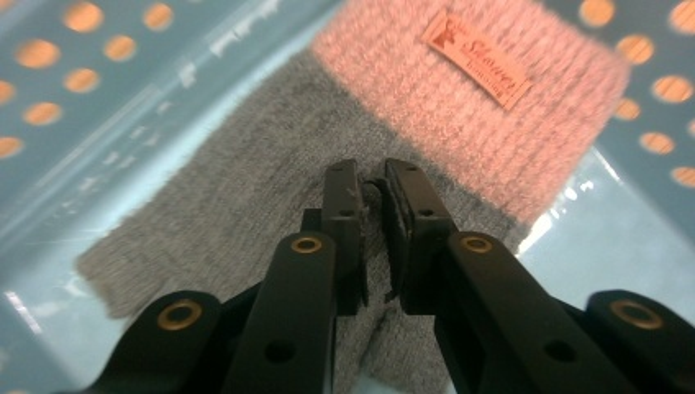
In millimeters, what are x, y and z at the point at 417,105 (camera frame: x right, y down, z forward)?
(24, -32, 123)

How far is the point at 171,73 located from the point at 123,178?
4.1 centimetres

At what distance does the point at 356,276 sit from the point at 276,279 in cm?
2.2

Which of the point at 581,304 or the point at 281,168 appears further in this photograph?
the point at 581,304

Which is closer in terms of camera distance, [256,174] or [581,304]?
[256,174]

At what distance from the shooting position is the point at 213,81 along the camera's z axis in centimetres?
13.1

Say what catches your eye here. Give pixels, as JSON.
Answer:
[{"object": "small sewn label", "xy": [477, 58]}]

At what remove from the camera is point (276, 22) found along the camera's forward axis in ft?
0.430

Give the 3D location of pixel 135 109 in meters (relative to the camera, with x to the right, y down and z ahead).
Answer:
(-0.076, -0.032, 0.127)

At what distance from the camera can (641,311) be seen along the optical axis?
0.198 feet

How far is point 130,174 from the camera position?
127 millimetres

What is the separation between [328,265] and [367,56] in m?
0.089

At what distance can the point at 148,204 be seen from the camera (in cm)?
12.1

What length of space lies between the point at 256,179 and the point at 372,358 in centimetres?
7.3

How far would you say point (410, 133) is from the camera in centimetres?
11.3

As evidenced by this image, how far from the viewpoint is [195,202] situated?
0.111 m

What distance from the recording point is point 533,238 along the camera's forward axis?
0.133m

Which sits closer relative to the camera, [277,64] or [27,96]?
[27,96]
